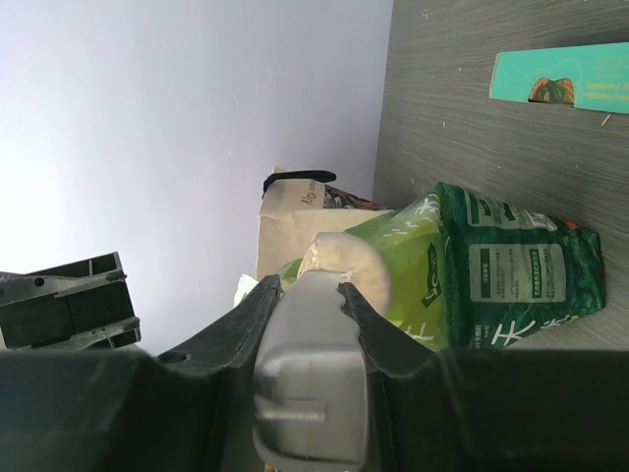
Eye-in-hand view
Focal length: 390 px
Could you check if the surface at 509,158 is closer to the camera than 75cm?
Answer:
Yes.
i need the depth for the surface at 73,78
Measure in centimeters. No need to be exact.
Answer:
Roughly 74cm.
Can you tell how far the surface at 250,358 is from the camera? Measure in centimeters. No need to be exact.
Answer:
Roughly 8cm.
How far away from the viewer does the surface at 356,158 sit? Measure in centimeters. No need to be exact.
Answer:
Roughly 90cm.
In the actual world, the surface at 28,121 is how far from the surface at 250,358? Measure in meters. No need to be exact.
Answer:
Roughly 0.91m.
